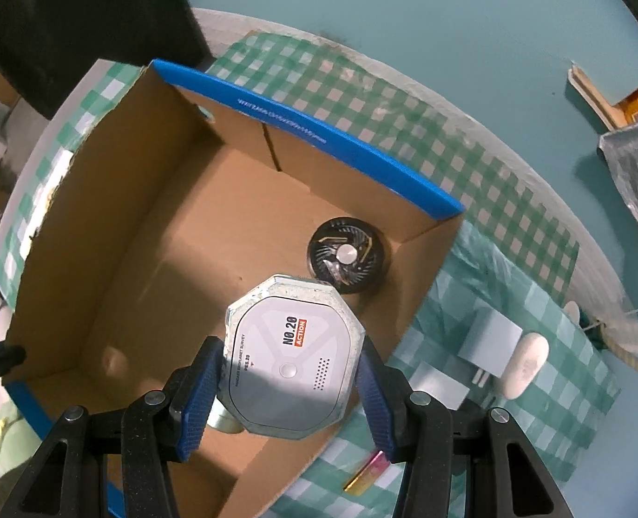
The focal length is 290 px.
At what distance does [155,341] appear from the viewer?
0.227m

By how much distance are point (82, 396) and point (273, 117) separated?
0.306 m

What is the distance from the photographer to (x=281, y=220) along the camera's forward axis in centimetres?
24.2

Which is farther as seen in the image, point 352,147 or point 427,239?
point 427,239

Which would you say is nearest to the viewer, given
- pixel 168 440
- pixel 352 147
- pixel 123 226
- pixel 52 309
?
pixel 168 440

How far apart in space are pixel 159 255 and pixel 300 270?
0.433ft

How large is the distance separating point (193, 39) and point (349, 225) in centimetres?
102.3

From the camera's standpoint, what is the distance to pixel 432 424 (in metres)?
0.065

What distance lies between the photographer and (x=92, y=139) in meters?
0.136

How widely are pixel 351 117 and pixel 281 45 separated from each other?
0.303m

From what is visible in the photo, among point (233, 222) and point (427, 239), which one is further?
point (233, 222)

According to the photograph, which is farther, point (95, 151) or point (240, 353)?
point (95, 151)

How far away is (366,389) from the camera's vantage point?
96 millimetres

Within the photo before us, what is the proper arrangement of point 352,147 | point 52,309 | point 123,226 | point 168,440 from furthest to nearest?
point 123,226, point 52,309, point 352,147, point 168,440

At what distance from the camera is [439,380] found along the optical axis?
8.00 inches

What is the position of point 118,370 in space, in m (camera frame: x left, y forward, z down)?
(0.199, 0.221, 0.113)

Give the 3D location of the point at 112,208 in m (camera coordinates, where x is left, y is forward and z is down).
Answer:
(0.170, 0.191, -0.044)

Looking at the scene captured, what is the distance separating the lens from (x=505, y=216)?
596 mm

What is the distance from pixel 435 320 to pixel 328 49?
2.350ft

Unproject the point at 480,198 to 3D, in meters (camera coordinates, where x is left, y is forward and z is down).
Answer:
(-0.388, 0.599, -0.145)

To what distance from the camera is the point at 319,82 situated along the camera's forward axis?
628 millimetres

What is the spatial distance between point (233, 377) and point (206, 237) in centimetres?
16.6

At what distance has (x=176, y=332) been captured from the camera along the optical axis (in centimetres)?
22.8
